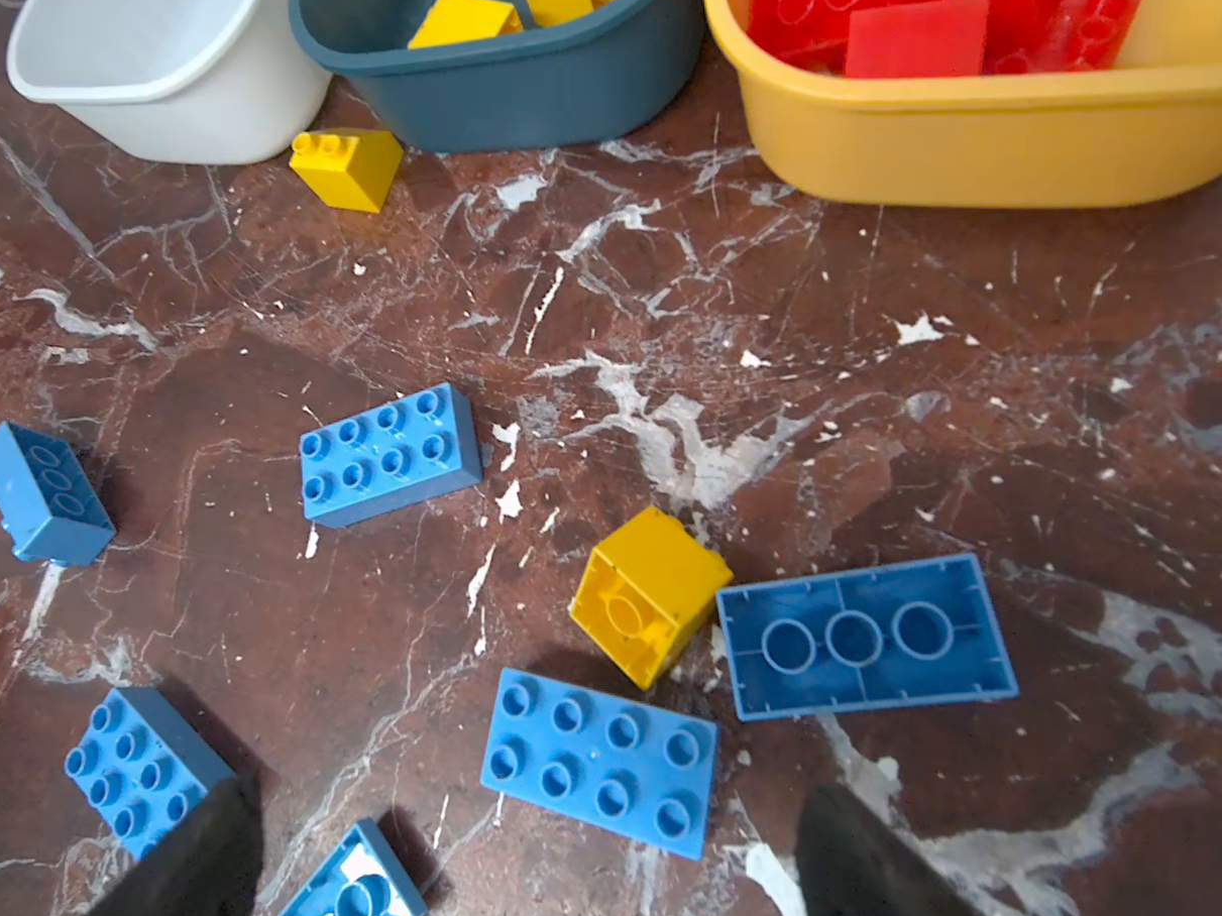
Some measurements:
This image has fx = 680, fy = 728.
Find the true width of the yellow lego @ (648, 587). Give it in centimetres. Roughly 3.4 cm.
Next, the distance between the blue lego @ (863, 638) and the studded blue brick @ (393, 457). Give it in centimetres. Estimated: 15.4 cm.
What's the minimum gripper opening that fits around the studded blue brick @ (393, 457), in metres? Something like 0.036 m.
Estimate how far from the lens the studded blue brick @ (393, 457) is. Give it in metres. That's 0.242 m.
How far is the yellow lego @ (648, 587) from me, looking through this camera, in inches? Estimated at 7.5 in.
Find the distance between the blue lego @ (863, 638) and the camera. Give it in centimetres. I'd estimate 17.7 cm.
